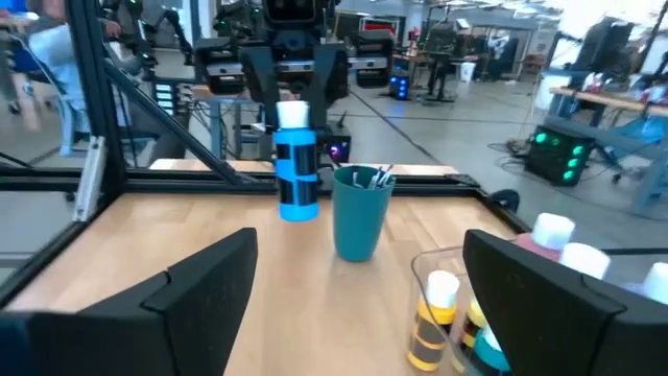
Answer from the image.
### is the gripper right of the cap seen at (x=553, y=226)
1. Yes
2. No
2

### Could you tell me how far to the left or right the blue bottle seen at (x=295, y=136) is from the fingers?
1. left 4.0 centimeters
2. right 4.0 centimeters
1

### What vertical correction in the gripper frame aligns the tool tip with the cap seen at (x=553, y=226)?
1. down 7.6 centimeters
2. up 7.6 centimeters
1

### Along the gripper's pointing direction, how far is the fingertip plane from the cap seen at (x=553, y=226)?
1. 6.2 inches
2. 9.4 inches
1

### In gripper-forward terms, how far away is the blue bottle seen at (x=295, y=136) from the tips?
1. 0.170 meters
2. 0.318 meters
1

